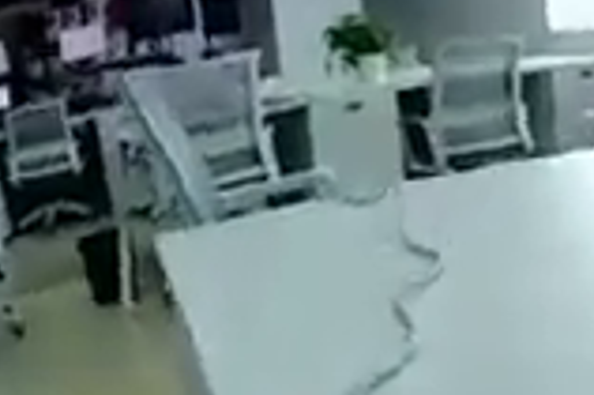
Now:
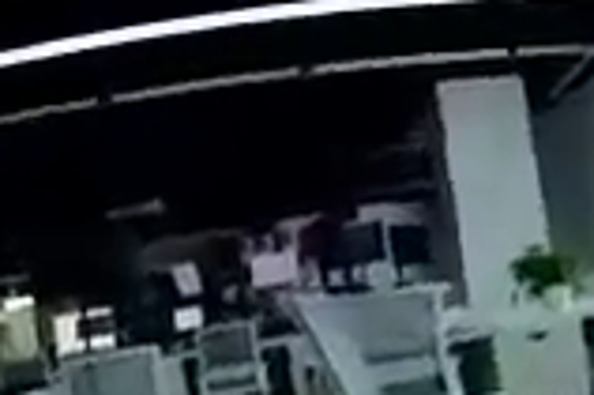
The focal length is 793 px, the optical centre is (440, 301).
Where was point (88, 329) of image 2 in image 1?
out of view
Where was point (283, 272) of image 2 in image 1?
[91, 45]
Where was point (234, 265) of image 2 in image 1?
[40, 40]
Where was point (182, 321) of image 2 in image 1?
out of view
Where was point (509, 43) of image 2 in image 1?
out of view
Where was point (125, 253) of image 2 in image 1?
out of view
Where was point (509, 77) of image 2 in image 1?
out of view
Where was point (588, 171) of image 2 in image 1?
out of view
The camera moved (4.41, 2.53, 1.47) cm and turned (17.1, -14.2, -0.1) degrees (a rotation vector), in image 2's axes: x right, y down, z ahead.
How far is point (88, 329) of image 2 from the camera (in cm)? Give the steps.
Match in image 1: out of view, so can't triangulate
Depth by eye ≈ 399.3 cm
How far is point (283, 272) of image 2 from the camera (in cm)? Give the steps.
Match in image 1: (91, 45)
Lens distortion: too large to triangulate
Depth by eye ≈ 541.4 cm
